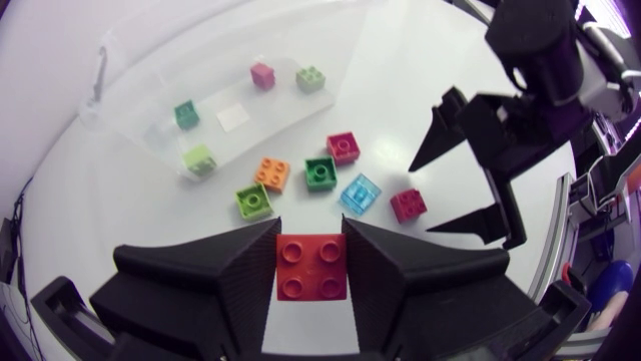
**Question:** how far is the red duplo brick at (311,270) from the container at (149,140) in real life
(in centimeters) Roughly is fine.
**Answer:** It comes to 16 centimeters.

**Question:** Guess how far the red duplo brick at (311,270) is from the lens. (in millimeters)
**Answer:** The red duplo brick at (311,270) sits about 93 millimeters away.

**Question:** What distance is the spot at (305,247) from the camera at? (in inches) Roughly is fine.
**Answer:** Looks like 4 inches.

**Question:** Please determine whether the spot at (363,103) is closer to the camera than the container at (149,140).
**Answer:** no

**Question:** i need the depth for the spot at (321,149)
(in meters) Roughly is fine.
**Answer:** Roughly 0.28 meters from the viewpoint.

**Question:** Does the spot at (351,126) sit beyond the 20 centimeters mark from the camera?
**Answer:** yes

